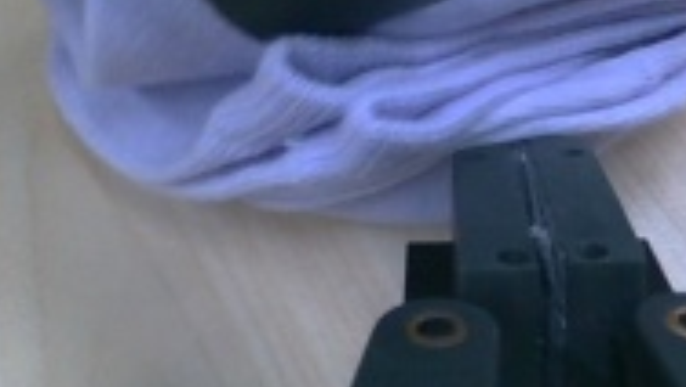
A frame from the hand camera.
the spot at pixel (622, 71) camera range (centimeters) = 9
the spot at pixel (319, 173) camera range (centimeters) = 10
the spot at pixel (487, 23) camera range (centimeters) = 10
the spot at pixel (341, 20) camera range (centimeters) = 9
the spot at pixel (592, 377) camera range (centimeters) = 6
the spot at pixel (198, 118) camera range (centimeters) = 11
